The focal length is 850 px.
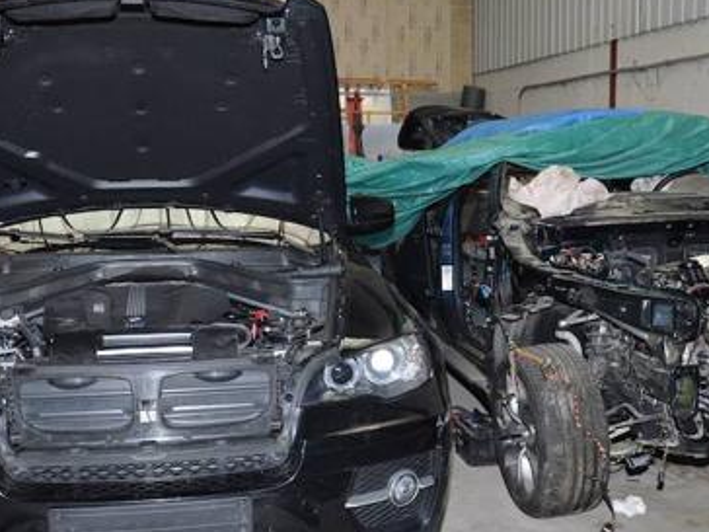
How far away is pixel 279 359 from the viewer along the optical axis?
8.14ft

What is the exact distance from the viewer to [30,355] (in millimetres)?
2589

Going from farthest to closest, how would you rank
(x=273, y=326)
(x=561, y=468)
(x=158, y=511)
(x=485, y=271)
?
(x=485, y=271), (x=561, y=468), (x=273, y=326), (x=158, y=511)

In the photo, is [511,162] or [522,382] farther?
[511,162]

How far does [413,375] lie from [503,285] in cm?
170

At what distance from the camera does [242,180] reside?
3354 mm

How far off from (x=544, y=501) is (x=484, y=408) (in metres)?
1.46

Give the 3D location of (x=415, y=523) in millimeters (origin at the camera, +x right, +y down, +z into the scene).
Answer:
(179, 750, 2446)

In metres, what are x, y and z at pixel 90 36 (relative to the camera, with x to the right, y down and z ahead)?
(-0.97, -0.84, 3.16)

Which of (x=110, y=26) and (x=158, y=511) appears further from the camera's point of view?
(x=110, y=26)

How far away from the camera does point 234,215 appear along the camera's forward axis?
3422 mm

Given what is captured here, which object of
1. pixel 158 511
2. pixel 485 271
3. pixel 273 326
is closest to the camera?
pixel 158 511

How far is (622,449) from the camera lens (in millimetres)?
3498

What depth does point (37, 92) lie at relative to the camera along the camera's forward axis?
3190 mm

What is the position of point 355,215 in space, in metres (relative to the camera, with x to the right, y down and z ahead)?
(0.00, -0.21, 3.48)

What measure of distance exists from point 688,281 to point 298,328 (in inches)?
69.1

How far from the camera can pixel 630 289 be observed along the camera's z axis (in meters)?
3.38

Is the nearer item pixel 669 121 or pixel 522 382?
pixel 522 382

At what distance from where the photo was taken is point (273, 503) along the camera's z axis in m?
2.26

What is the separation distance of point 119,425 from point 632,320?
2.08 m

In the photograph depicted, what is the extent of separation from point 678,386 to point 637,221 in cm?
90

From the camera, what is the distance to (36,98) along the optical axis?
3.19 m

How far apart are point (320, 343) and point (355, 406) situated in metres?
0.25
